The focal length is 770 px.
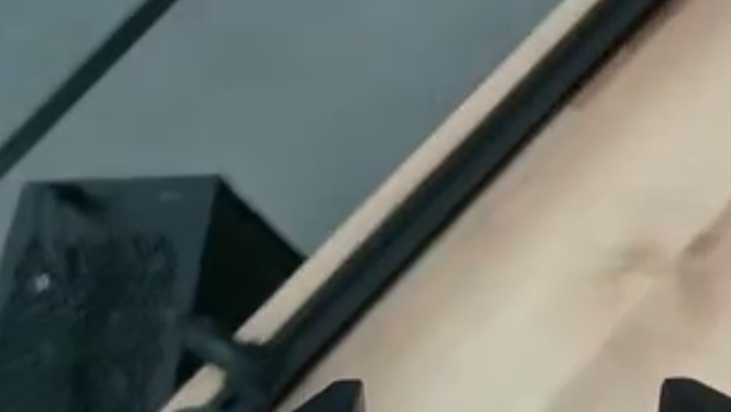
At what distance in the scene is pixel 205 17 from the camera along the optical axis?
1718 mm

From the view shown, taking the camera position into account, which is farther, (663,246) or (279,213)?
(279,213)

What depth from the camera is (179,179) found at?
79.3 centimetres

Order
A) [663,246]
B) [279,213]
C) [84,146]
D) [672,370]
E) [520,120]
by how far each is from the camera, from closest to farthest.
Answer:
[672,370] < [663,246] < [520,120] < [279,213] < [84,146]

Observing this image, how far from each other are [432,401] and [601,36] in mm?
196

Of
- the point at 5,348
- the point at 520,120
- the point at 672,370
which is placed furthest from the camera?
the point at 5,348

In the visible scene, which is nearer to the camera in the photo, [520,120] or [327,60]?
[520,120]

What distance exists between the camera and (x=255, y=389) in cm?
34.7

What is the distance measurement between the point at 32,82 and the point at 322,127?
0.744 m

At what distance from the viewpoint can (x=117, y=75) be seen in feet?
5.681

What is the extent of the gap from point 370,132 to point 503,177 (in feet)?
3.517

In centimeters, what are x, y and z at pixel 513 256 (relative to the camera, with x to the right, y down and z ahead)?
(7.0, 2.4, 35.9)

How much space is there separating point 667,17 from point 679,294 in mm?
148

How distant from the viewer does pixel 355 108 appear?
4.849 feet

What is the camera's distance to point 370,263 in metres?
0.369

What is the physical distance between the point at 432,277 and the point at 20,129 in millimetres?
1602

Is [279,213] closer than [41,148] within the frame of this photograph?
Yes

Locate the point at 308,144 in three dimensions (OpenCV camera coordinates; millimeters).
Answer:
(-102, -112, 1479)

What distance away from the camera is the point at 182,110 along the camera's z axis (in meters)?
1.624

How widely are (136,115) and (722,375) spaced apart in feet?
4.963

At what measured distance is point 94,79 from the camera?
1750mm

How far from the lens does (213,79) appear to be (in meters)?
1.632

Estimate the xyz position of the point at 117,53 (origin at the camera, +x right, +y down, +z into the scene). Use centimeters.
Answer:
(-52.5, -32.2, 175.8)
